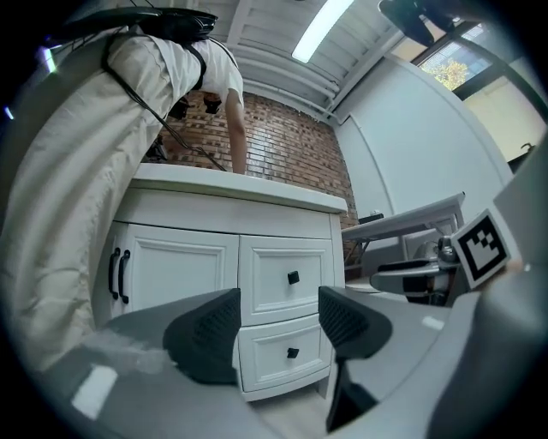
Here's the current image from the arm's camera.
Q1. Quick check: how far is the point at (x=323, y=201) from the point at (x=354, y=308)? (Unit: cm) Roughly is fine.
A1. about 36 cm

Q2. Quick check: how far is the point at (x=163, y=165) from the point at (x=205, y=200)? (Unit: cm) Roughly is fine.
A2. about 14 cm

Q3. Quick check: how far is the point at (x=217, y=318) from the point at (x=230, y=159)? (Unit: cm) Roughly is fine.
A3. about 98 cm

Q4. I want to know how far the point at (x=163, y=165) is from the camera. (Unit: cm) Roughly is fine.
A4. about 24 cm

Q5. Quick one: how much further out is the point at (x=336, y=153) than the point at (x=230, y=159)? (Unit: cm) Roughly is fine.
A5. about 47 cm

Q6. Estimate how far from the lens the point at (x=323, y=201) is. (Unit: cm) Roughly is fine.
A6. about 38 cm

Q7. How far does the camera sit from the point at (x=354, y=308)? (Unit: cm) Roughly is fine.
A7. about 5 cm

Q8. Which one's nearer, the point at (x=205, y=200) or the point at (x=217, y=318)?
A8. the point at (x=217, y=318)

